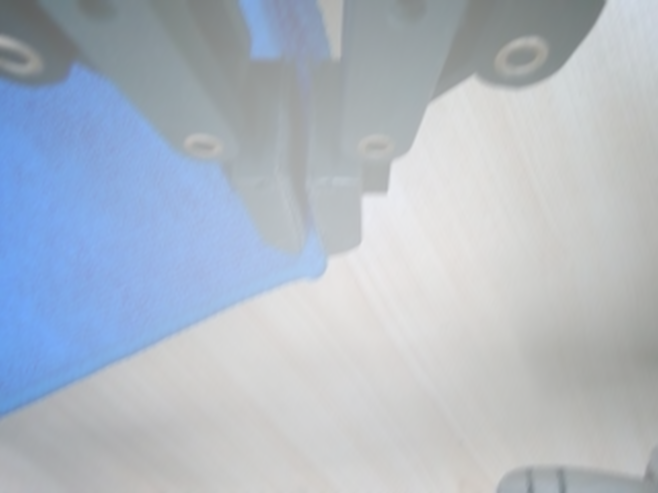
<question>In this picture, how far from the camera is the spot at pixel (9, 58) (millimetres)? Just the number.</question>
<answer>57</answer>
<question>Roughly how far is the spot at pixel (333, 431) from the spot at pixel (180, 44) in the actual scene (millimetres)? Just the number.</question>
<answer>177</answer>
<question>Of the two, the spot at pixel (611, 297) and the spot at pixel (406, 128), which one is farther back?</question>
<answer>spot at pixel (611, 297)</answer>
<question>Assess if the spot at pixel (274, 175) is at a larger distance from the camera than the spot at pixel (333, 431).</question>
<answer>No</answer>
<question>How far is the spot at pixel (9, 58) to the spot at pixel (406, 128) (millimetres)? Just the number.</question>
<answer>51</answer>
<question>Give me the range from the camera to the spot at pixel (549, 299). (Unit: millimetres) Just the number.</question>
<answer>153</answer>
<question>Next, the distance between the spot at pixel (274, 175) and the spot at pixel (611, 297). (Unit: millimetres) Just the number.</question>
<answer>135</answer>
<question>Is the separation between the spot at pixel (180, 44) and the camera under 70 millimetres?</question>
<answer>Yes</answer>
